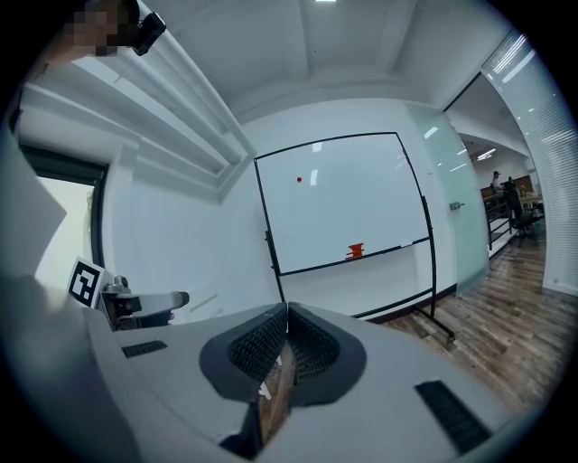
Q1. i need the depth for the point at (x=413, y=198)
Answer in centimetres. Answer in JSON.
A1. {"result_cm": 79.3}

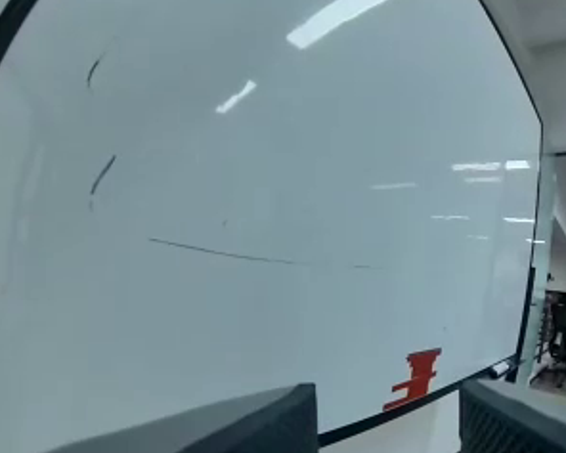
Q2. i need the depth for the point at (x=450, y=186)
Answer in centimetres. Answer in JSON.
A2. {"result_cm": 41.8}

